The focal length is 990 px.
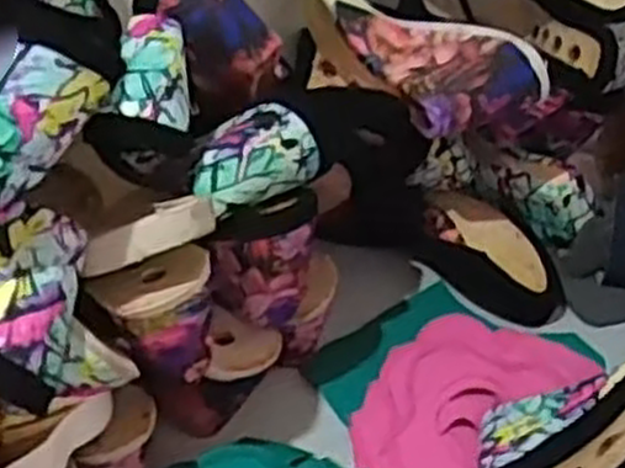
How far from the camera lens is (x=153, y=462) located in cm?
66.2

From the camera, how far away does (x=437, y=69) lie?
2.306ft

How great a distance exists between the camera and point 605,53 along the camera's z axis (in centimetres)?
74.7

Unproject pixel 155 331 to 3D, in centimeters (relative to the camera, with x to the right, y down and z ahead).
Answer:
(-8.6, 5.4, 55.9)

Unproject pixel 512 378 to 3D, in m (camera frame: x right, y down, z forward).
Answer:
(0.147, 0.107, 0.722)

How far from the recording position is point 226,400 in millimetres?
660

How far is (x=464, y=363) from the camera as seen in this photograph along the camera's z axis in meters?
0.73

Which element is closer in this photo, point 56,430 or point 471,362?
point 56,430

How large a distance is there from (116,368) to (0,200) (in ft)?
0.41

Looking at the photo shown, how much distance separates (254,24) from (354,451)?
0.976ft

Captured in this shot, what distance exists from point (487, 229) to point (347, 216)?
129 millimetres

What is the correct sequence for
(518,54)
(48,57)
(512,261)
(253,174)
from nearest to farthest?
(48,57)
(253,174)
(518,54)
(512,261)

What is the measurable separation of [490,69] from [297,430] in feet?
0.95

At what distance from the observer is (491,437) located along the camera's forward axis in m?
0.64

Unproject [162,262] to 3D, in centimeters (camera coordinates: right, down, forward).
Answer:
(-8.6, 1.6, 57.8)

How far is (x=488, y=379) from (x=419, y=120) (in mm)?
197

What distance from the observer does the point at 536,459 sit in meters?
0.61

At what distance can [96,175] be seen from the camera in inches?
24.90

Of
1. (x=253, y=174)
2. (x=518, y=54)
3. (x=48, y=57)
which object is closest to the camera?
(x=48, y=57)

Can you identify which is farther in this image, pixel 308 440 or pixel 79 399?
pixel 308 440

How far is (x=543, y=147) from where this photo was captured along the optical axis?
0.83m

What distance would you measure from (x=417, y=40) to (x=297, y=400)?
28.1 cm

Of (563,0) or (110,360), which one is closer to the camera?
(110,360)
